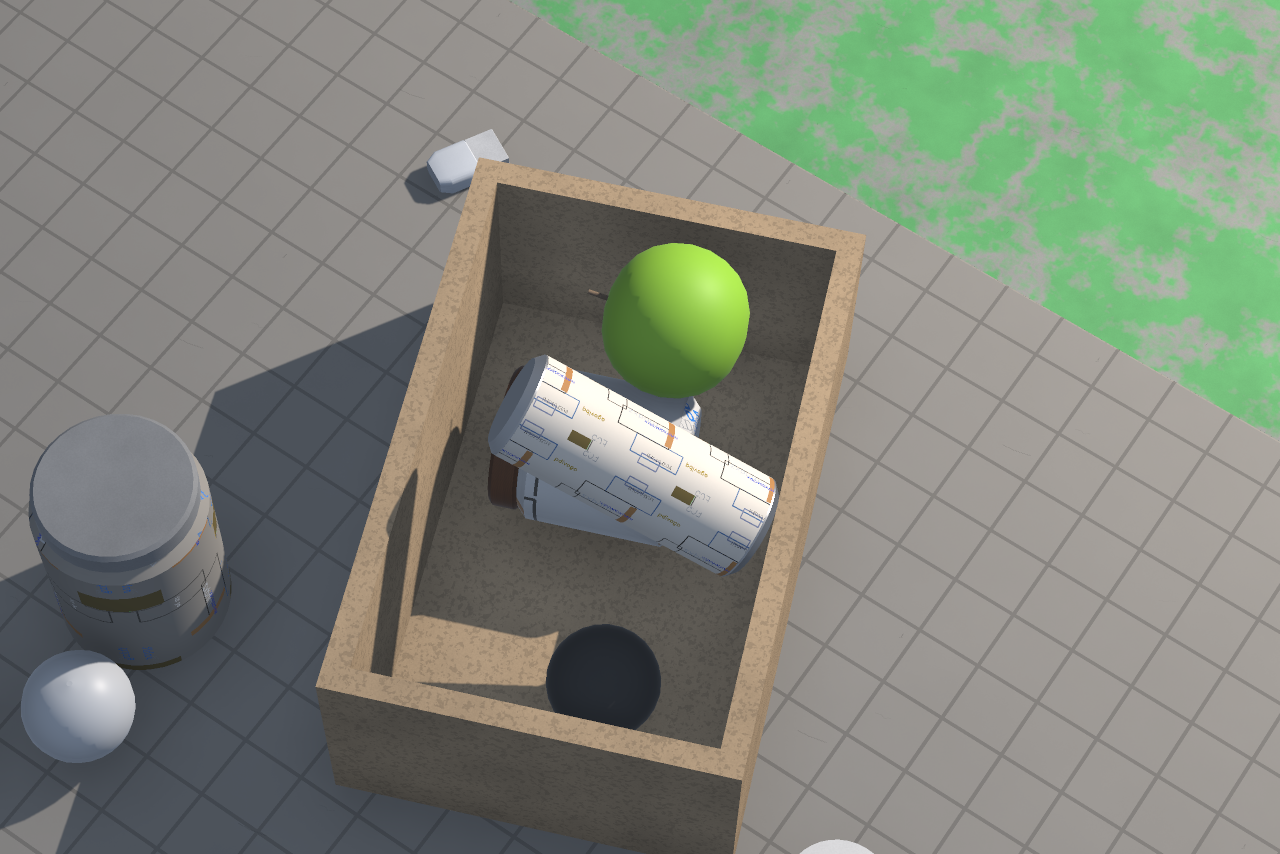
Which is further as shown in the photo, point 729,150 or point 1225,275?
point 1225,275

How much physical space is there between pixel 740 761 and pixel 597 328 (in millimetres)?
326

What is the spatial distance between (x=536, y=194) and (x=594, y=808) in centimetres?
31.2

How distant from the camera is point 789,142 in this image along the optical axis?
243.0 cm

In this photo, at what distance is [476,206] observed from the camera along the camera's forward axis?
4.793ft

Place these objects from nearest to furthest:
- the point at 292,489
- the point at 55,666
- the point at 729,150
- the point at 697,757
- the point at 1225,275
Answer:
the point at 697,757, the point at 55,666, the point at 292,489, the point at 729,150, the point at 1225,275

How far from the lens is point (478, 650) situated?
4.828 ft

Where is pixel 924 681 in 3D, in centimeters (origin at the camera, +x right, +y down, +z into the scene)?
(14.4, 12.9, 147.0)

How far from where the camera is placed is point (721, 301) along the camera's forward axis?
142.0 centimetres

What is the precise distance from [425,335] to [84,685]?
0.774ft

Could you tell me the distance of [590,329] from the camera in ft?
5.13

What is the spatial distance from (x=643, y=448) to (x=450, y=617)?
0.18 meters

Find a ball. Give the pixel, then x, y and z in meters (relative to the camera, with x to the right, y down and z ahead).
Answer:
(78, 706), at (-0.270, 0.134, 1.400)

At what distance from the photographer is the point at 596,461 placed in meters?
1.35

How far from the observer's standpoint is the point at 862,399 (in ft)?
5.08

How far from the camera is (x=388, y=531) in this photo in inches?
54.04

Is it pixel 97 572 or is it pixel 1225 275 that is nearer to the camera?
pixel 97 572

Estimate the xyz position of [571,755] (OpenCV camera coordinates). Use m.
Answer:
(-0.031, 0.151, 1.335)
